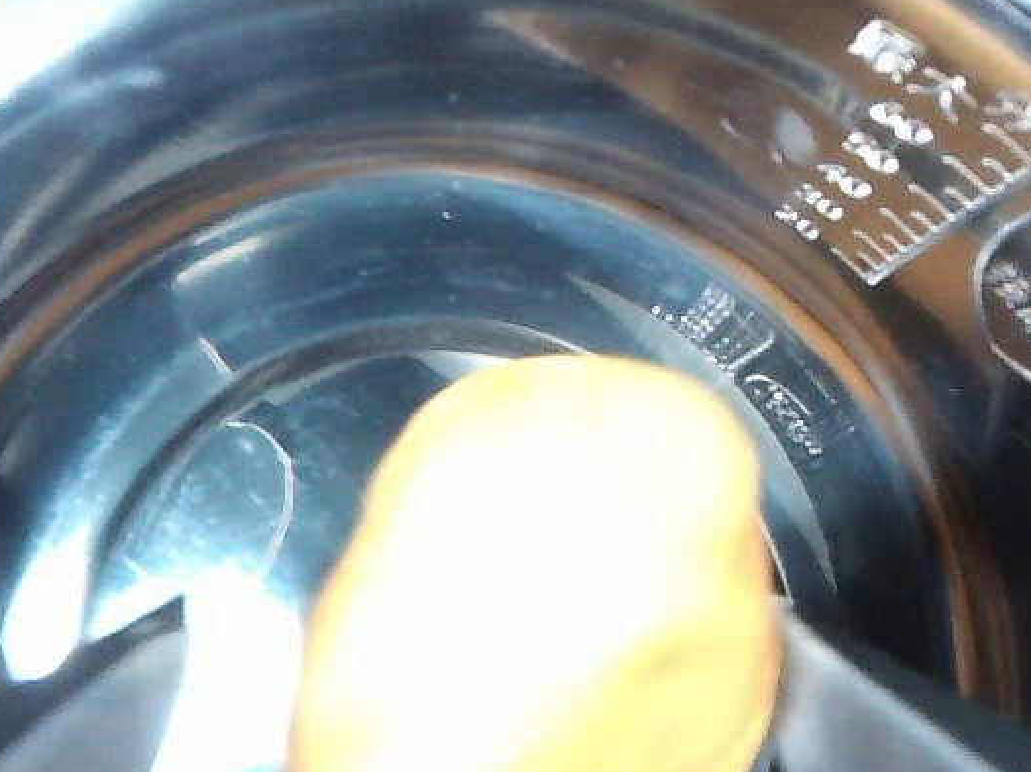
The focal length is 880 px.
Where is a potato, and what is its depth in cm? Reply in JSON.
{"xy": [541, 635], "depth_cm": 9.8}
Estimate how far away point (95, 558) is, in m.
0.164
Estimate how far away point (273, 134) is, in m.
0.123
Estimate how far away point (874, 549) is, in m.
0.151
